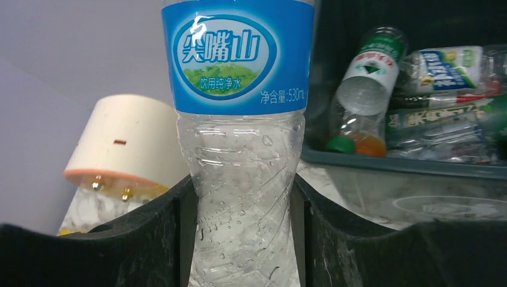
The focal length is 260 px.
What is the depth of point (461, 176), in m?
0.176
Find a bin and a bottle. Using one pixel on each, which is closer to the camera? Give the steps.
Bin: pixel (407, 191), depth ~ 26.8 cm
Bottle: pixel (238, 53), depth ~ 9.2 cm
Comparison: 9.2 < 26.8
Closer: bottle
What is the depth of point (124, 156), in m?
0.457
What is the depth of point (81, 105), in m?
0.862
